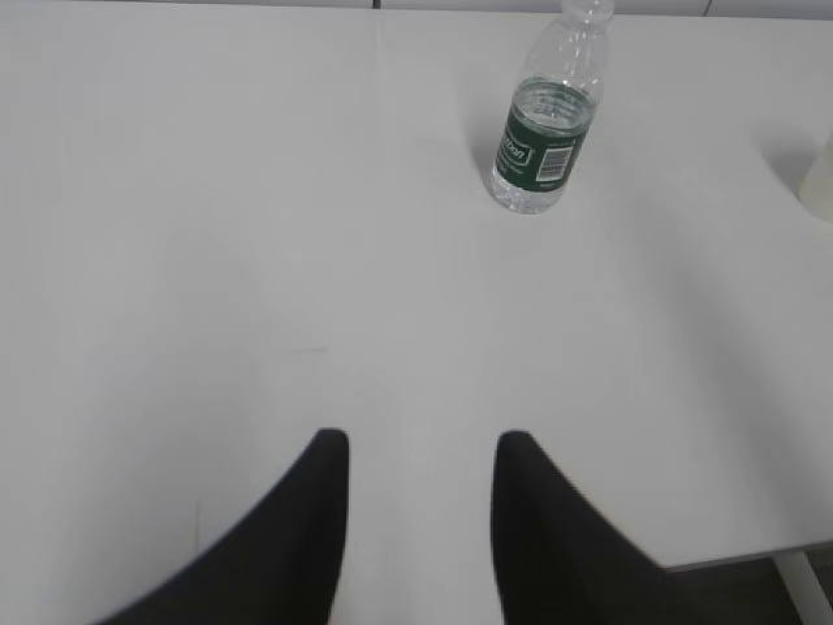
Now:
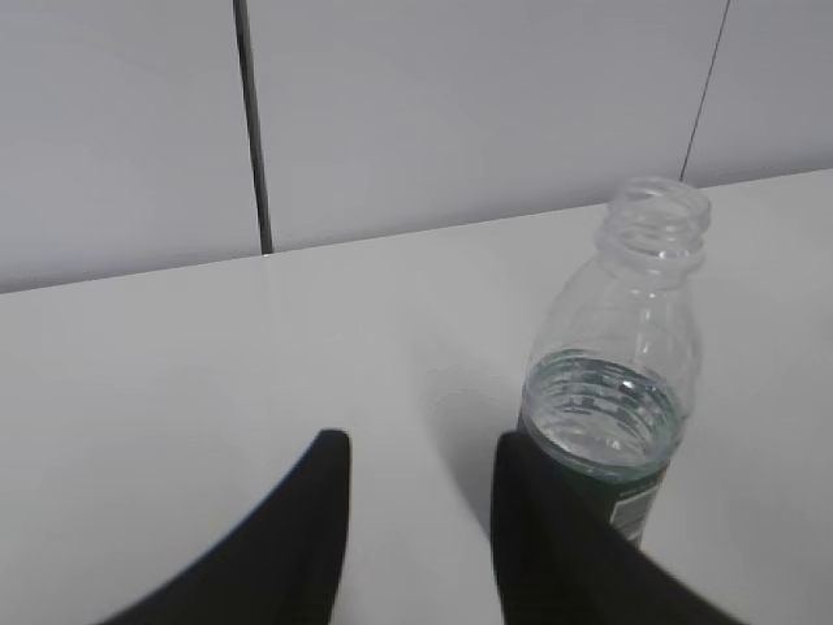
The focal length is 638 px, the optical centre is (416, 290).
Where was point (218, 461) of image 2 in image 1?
[340, 123]
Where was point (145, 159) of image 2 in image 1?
out of view
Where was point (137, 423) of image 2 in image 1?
[294, 97]
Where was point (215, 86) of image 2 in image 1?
out of view
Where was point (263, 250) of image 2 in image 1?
[373, 6]
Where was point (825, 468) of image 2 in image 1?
[699, 190]
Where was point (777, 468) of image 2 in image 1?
[669, 184]
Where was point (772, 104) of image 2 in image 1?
out of view
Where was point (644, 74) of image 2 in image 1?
out of view
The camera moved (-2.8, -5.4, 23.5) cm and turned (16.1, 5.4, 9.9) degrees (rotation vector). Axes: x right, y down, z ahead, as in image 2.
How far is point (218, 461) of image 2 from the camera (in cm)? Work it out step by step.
Match in image 1: (340, 123)
Lens distortion: small
Without the rotation = (340, 123) rotated by (-16.1, -5.4, -9.9) degrees = (269, 324)
Shift in y = 324 - 461 = -137 px
Pixels from centre = 324 - 290 = 34 px
Depth = (focal length · move down - pixels from centre · move ahead) / shift = (638 · (-5.4) - 34 · 23.5) / (-137) = (-3445.2 - 799) / (-137) = -4244.2 / (-137) = 31.0 cm
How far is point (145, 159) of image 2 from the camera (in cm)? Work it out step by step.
Match in image 1: out of view, so can't triangulate
Depth by eye ≈ 42.4 cm
